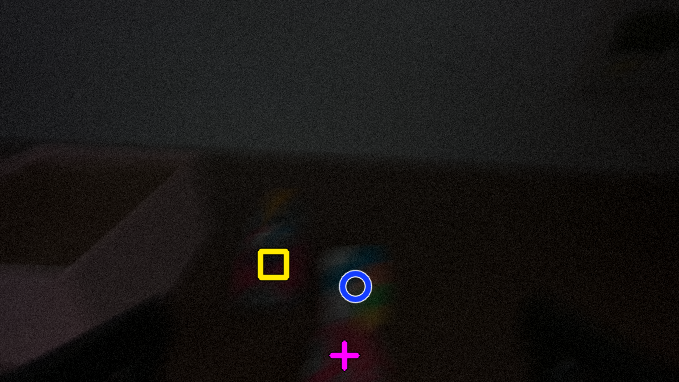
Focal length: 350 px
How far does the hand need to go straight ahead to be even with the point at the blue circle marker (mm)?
About 149 mm.
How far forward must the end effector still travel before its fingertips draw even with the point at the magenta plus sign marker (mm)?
About 83 mm.
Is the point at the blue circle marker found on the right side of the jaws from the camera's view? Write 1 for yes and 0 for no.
1
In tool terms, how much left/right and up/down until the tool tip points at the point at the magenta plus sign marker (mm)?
Right: 5 mm, down: 115 mm.
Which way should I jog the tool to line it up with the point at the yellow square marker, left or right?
Left.
